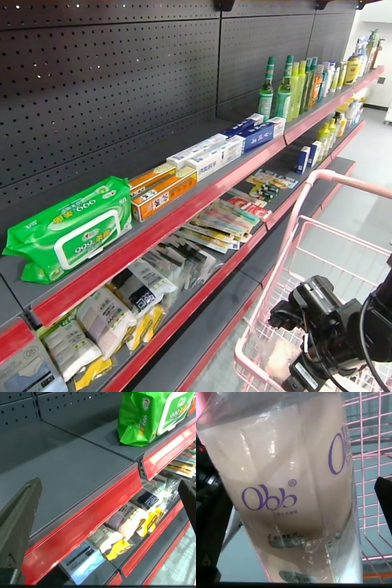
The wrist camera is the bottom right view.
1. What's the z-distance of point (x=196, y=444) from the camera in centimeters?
56.4 centimeters
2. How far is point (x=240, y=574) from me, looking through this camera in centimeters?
107.0 centimeters
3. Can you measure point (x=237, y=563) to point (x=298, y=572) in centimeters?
102.0 centimeters
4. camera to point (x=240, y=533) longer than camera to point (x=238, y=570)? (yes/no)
No
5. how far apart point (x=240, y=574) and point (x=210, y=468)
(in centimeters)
74.2 centimeters
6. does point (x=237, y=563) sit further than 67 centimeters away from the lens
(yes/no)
Yes
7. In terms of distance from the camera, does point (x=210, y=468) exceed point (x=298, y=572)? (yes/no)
Yes
